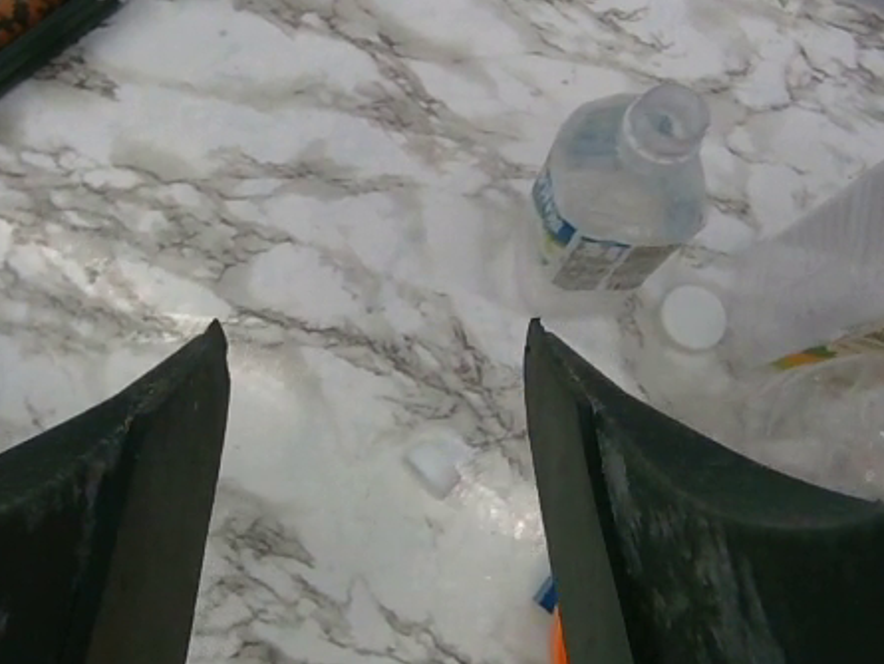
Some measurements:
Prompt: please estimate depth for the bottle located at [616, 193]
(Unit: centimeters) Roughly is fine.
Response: 32 cm or so.

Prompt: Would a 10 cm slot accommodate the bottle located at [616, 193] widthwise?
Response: Yes.

